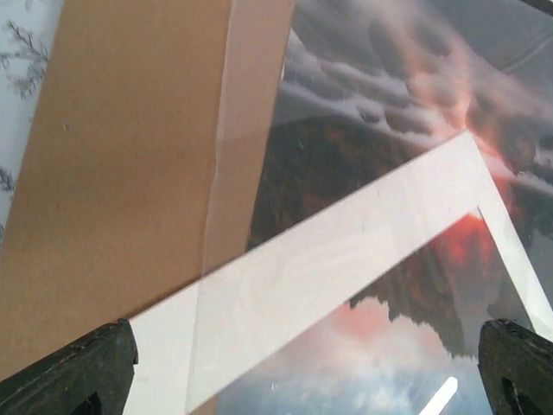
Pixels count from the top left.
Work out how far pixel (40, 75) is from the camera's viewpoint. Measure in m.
0.173

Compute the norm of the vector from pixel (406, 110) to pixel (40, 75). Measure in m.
0.205

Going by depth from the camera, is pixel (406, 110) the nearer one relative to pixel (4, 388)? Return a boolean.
false

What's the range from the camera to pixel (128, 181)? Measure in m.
0.177

